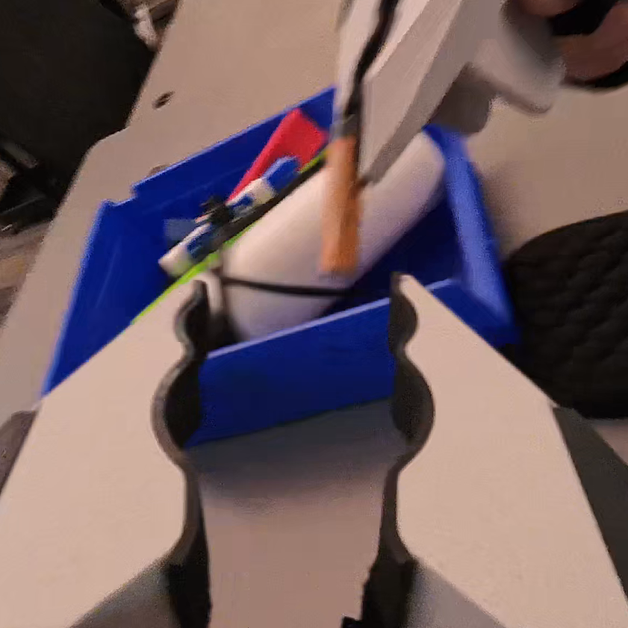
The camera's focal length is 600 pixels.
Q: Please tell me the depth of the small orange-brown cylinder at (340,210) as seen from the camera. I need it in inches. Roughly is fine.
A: It's roughly 7 in from the lens.
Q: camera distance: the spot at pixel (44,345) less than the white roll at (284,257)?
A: No.
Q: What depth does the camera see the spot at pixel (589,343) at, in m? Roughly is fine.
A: Its depth is about 0.32 m.
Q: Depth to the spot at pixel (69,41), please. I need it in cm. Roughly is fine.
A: Estimated at 109 cm.
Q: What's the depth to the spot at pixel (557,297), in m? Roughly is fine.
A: The camera is 0.35 m from the spot at pixel (557,297).
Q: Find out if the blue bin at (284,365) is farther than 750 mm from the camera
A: No.
